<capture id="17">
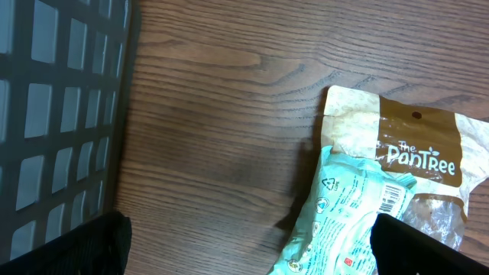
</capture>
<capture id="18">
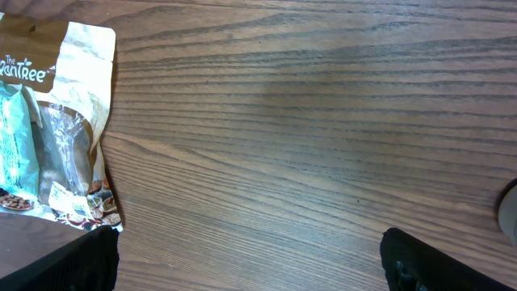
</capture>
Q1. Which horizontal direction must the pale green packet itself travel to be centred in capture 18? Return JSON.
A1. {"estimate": "right"}

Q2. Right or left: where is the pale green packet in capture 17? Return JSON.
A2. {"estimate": "right"}

